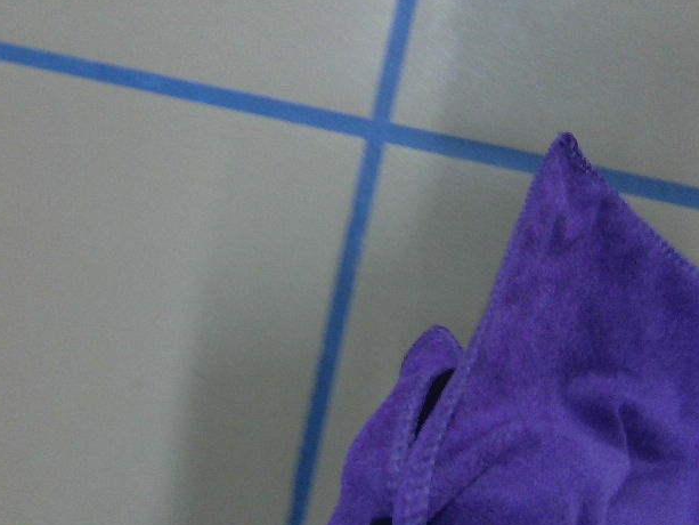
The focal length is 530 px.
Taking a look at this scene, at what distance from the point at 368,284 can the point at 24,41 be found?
224mm

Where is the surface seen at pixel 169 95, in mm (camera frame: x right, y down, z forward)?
(-92, -86, 272)

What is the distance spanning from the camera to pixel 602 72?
24.7 cm

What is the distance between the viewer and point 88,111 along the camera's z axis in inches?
10.90

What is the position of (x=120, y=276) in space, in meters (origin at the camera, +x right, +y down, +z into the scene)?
(-0.118, 0.007, 0.273)

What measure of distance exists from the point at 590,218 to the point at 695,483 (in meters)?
0.127

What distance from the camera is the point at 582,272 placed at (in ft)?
0.791

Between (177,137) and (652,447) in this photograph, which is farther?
(177,137)

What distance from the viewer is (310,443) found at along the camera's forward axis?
0.259 metres

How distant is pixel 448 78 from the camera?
0.838 ft

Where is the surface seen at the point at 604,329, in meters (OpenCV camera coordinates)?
(0.116, 0.030, 0.239)

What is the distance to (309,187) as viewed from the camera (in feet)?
0.860

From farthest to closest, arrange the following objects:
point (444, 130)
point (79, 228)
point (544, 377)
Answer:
1. point (79, 228)
2. point (444, 130)
3. point (544, 377)

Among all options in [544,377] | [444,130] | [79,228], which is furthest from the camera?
[79,228]

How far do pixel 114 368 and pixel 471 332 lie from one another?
18.2 cm

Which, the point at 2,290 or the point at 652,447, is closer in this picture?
the point at 652,447

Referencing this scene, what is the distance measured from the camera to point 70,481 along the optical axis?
10.75 inches

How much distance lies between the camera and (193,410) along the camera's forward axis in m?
0.267

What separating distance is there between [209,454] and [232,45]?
20.7 centimetres

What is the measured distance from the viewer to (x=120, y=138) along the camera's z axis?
0.901ft

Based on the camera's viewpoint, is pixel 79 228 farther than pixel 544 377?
Yes

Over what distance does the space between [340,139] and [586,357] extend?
154 millimetres

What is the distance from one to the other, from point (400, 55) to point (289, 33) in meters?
0.057
